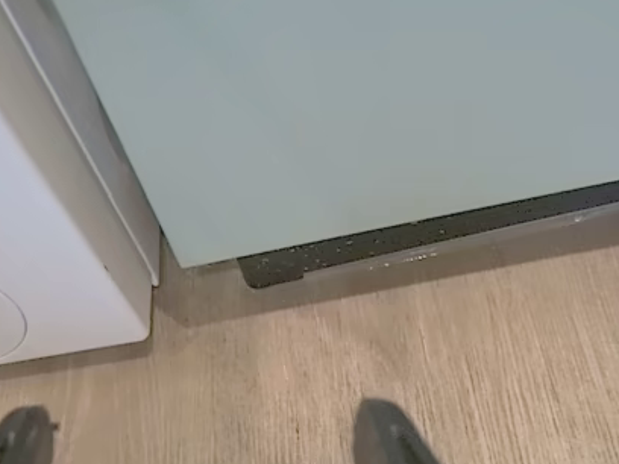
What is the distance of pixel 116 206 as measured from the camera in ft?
1.202

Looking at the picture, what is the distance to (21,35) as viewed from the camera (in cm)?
25.6

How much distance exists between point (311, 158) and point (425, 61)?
0.196ft

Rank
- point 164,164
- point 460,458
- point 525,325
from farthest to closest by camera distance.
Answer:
point 525,325 > point 460,458 > point 164,164

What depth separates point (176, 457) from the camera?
1.295 feet

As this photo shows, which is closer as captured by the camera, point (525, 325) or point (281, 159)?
point (281, 159)

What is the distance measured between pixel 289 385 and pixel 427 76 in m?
0.198

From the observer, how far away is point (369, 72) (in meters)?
0.283

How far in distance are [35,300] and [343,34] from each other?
210 millimetres

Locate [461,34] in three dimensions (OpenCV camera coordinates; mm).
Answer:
(52, -68, 276)

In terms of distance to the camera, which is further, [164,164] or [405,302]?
[405,302]

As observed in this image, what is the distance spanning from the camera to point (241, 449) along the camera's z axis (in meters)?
0.393

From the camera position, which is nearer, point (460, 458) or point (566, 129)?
point (566, 129)

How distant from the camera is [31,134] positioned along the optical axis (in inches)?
11.17

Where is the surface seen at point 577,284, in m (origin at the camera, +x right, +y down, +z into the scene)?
(0.145, 0.031, 0.429)

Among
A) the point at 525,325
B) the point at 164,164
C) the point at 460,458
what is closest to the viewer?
the point at 164,164

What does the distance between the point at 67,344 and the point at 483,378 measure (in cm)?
23.1

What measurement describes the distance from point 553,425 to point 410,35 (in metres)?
0.215

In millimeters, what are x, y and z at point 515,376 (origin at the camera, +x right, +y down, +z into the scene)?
(106, 77, 400)

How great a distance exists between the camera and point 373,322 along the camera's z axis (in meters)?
0.431

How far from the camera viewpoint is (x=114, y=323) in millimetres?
395

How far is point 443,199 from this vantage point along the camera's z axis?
35.1 cm

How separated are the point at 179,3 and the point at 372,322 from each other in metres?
0.238
